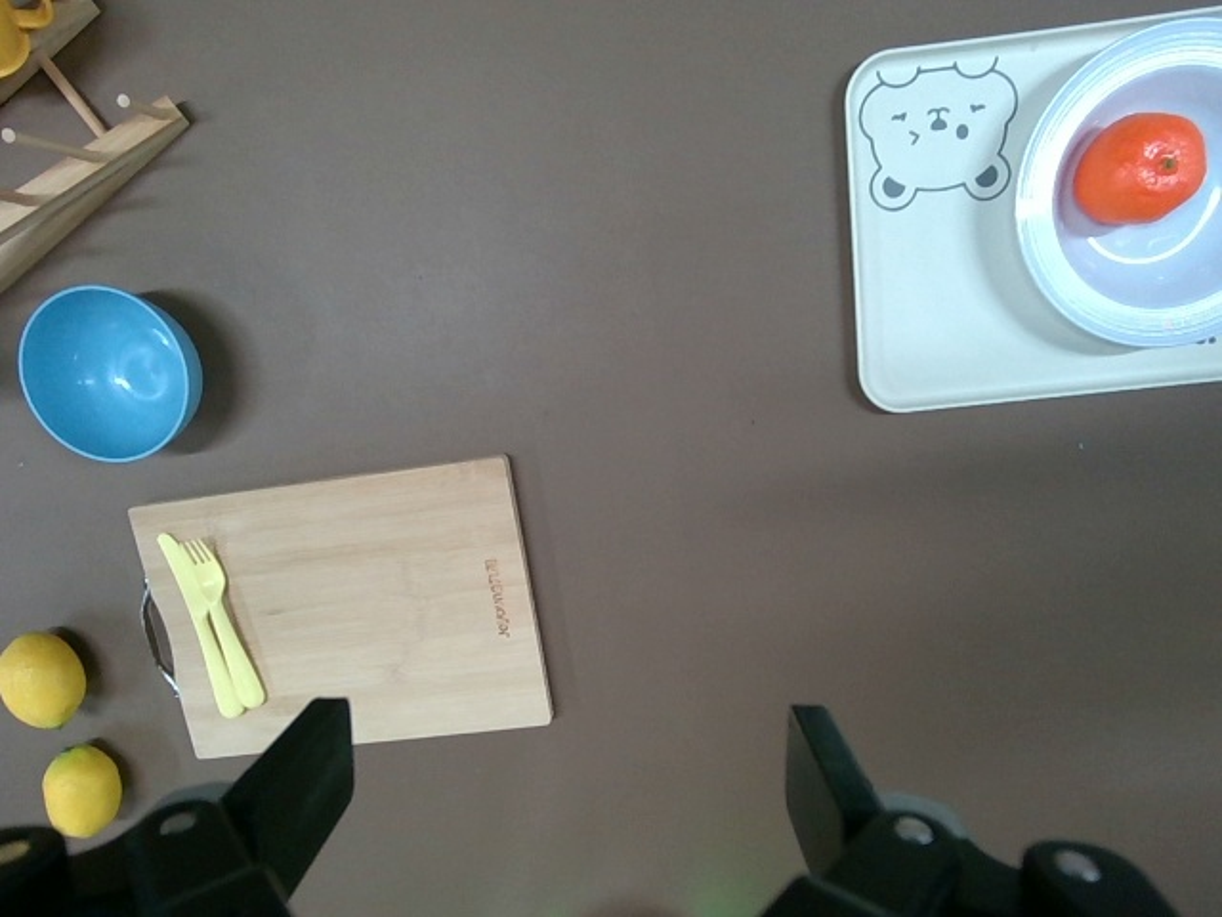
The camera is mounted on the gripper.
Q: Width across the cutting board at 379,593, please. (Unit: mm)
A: 324 millimeters
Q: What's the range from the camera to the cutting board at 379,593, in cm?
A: 62.6 centimeters
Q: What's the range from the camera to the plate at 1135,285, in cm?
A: 56.2 centimeters
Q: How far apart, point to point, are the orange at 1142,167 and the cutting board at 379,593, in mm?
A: 654 millimeters
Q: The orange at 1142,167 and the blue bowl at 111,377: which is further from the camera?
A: the blue bowl
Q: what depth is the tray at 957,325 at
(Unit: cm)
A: 57.4 centimeters
